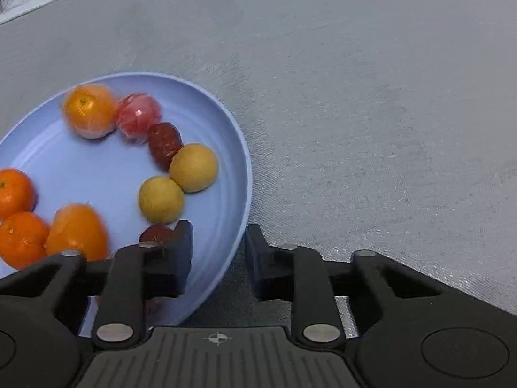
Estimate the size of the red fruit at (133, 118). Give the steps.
True size ≈ 3.1 cm
Opposite edges: (123, 134), (150, 96)
Size in the image = √((150 - 123)² + (134 - 96)²) = 47 px
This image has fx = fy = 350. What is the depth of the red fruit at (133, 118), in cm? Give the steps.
Distance = focal length · true size / size in the image = 350 · 3.1 / 47 = 23.1 cm
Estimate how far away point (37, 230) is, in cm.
18.4
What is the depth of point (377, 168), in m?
0.196
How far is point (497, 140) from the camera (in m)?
0.187
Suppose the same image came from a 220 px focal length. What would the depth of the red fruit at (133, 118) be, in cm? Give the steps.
Distance = focal length · true size / size in the image = 220 · 3.1 / 47 = 14.5 cm
